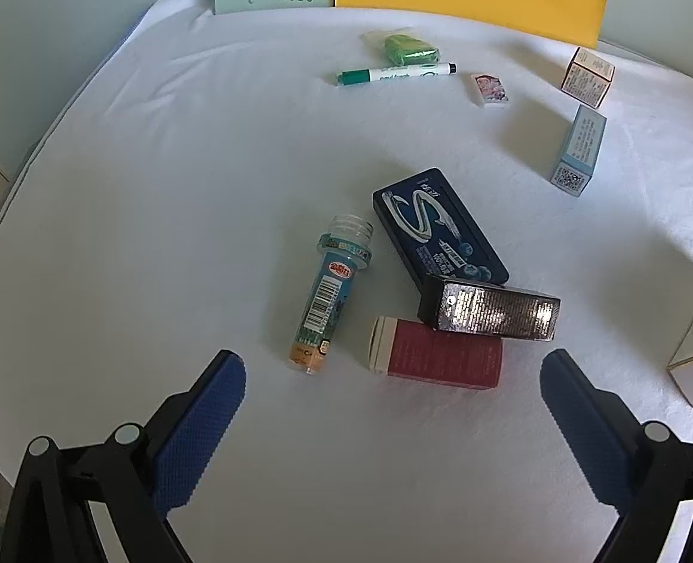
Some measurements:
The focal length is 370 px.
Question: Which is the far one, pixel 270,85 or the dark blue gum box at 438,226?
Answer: pixel 270,85

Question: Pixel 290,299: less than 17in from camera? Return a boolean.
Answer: true

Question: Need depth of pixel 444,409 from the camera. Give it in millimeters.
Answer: about 201mm

